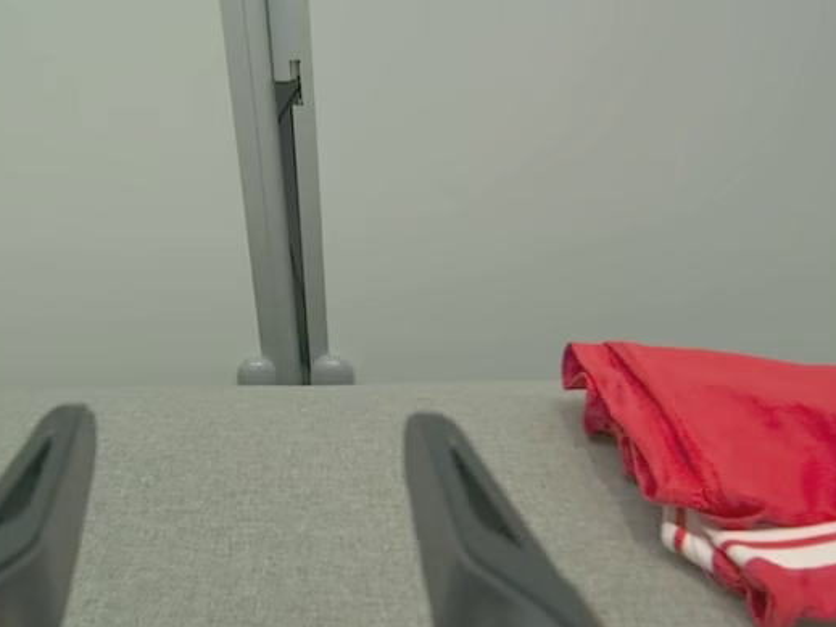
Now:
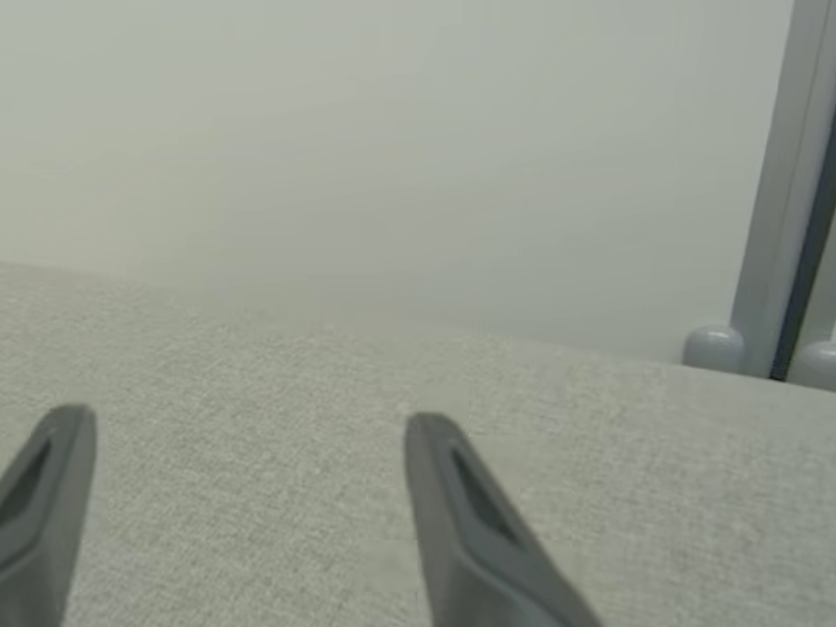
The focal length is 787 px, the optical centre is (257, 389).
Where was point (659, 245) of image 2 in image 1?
[198, 304]
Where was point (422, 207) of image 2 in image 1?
[13, 300]
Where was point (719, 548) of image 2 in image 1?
[127, 495]
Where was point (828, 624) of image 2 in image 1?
[178, 522]
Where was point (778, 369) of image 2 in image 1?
[307, 383]
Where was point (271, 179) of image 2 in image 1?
out of view
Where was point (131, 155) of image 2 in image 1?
out of view
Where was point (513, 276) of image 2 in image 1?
[100, 346]
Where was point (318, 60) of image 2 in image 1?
out of view
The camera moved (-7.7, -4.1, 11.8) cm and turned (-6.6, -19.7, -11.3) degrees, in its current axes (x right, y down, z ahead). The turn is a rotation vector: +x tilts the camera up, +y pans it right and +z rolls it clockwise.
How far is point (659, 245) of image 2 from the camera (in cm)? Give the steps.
In image 1: (198, 304)
Lens distortion: small
With the camera's turn undone = (198, 304) rotated by (6.6, 19.7, 11.3) degrees = (503, 223)
Parallax in x = 503 − 659 = -156 px
Pixels from centre = 503 − 257 = 246 px
Depth = (focal length × move right − pixels from centre × move ahead) / parallax = (787 × (-7.7) − 246 × 11.8) / (-156) = (-6059.9 − 2902.8) / (-156) = -8962.7 / (-156) = 57.5 cm
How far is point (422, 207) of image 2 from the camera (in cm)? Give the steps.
In image 1: (13, 300)
Lens distortion: small
With the camera's turn undone = (13, 300) rotated by (6.6, 19.7, 11.3) degrees = (318, 193)
Parallax in x = 318 − 422 = -104 px
Pixels from centre = 318 − 257 = 61 px
Depth = (focal length × move right − pixels from centre × move ahead) / parallax = (787 × (-7.7) − 61 × 11.8) / (-104) = (-6059.9 − 719.8) / (-104) = -6779.7 / (-104) = 65.2 cm
